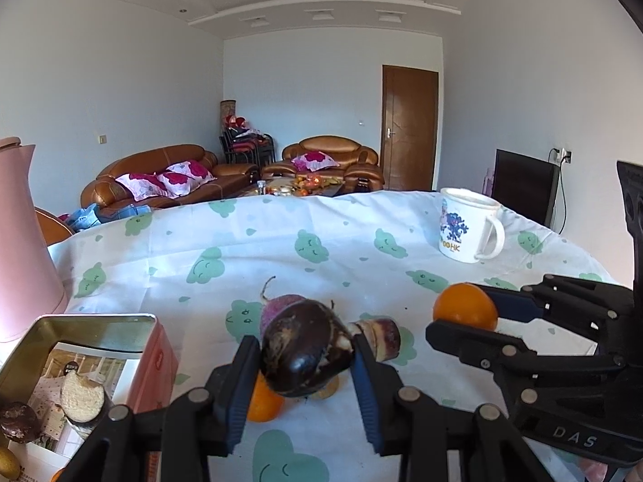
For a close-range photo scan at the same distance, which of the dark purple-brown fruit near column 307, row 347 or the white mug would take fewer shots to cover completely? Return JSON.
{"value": "the dark purple-brown fruit"}
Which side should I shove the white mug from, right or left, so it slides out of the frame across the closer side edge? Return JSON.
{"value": "left"}
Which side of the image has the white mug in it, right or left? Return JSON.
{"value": "right"}
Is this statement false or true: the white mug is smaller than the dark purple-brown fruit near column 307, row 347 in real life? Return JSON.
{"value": "false"}
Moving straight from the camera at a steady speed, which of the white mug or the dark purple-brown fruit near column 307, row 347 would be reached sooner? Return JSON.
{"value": "the dark purple-brown fruit"}
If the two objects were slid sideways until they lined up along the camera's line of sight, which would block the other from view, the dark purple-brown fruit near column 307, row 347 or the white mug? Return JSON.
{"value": "the dark purple-brown fruit"}
